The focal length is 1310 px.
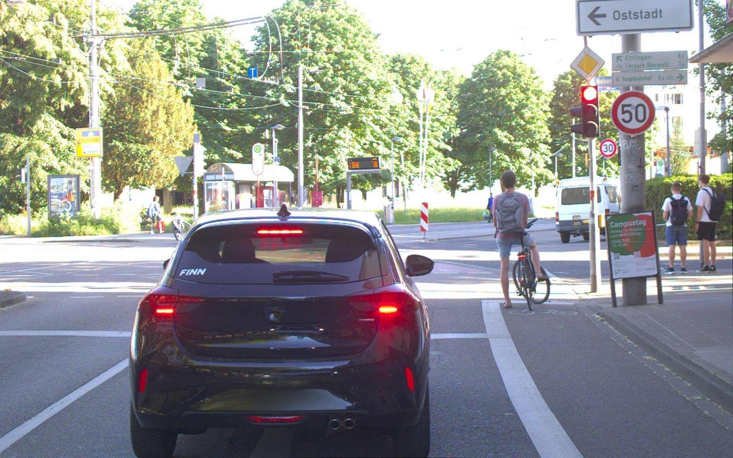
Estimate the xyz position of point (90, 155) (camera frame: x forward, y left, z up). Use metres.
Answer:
(55.85, 11.68, 2.94)

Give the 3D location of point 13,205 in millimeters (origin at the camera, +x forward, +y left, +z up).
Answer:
(60882, 16331, 861)

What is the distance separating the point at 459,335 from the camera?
567 inches

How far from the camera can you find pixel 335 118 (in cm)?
7527

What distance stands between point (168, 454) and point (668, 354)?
6297mm

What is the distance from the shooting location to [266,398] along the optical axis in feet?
22.6

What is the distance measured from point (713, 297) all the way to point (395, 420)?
12885mm

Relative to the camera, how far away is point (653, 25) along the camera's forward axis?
17342mm

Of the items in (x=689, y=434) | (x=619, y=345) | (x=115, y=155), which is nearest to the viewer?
(x=689, y=434)

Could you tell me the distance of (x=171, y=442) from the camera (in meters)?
7.32

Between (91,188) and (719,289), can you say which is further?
(91,188)

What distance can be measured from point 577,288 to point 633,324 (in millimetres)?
7291

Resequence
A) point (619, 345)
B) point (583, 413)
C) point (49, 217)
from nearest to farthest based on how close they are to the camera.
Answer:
1. point (583, 413)
2. point (619, 345)
3. point (49, 217)

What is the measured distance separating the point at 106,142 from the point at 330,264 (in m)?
49.4

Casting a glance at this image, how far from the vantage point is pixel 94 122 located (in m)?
64.0

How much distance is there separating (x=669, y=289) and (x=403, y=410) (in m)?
14.9

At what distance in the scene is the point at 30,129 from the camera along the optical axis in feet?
203

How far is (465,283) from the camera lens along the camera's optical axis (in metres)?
22.8

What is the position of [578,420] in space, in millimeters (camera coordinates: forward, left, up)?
(8862, -1451, -1322)

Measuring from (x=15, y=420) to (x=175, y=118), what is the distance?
54.7 meters

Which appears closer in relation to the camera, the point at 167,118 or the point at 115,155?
the point at 115,155

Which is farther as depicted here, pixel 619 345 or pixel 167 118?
pixel 167 118

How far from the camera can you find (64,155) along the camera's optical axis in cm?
5966
